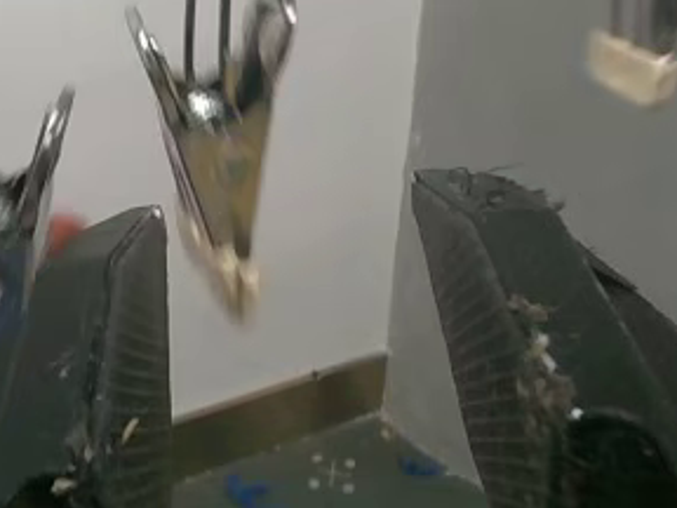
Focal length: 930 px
Q1. From where this photo was taken, how far away is the spot at pixel column 476, row 443 in metres? Number only.
A1. 0.089

Q2. What depth does the camera see the spot at pixel column 614, row 459 at in metres? Number only.
A2. 0.069

Q3. Please tell me the depth of the spot at pixel column 558, row 389 as seen from the camera. (Unit: metres) Number only.
A3. 0.070

Q4. How far back from the lens is the spot at pixel column 487, row 219 in metres? Number only.
A4. 0.087

Q5. What's the z-distance of the spot at pixel column 153, row 410 from the camera in metres? Number only.
A5. 0.087

